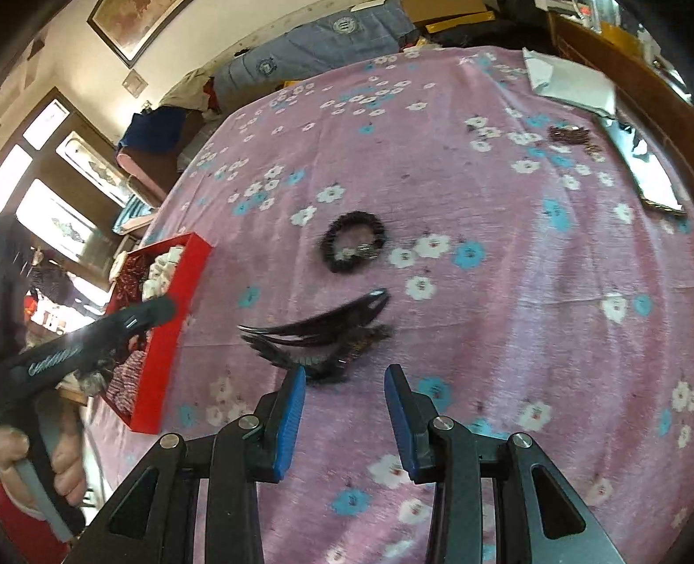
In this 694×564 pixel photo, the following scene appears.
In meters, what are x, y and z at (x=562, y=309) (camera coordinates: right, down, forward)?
(0.140, 0.015, 0.134)

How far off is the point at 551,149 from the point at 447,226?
0.158 metres

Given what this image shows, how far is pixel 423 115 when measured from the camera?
27.7cm

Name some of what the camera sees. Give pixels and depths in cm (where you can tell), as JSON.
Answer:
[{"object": "framed mirror", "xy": [648, 177]}, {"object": "pink flowered cloth", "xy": [525, 305], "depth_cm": 14.6}, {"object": "black hair clip", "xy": [322, 336], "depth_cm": 16.8}]

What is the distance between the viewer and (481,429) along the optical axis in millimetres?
124

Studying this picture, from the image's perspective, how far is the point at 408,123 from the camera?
27.8 centimetres

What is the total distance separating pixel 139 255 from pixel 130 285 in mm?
60

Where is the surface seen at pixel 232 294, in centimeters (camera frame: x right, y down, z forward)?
(-11.2, 1.1, 25.0)

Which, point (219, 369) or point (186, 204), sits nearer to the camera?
point (219, 369)

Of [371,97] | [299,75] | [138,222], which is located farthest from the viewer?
[138,222]

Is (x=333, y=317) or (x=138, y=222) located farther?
(x=138, y=222)

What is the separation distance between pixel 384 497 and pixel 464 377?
8.8 cm

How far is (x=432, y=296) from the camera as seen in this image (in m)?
0.175

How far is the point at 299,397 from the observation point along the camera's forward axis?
3.79 inches

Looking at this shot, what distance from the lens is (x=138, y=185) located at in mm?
1414

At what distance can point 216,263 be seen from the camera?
0.285 metres

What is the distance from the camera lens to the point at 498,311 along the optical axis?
0.152 meters

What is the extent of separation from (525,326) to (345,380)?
122 millimetres
